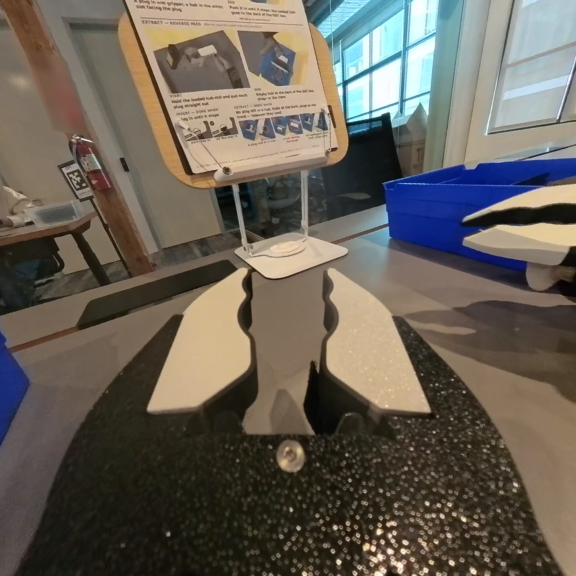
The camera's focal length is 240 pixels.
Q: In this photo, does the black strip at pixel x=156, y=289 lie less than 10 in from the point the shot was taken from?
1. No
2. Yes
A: 1. No
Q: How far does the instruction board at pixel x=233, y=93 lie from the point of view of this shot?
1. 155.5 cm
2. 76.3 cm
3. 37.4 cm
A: 3. 37.4 cm
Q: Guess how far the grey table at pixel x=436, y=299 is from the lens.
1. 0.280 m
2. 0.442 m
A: 1. 0.280 m
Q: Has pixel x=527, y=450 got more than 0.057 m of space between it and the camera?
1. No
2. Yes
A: 2. Yes
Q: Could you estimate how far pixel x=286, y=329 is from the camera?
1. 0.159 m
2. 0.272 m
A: 2. 0.272 m
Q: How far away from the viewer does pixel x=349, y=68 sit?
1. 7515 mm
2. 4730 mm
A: 2. 4730 mm
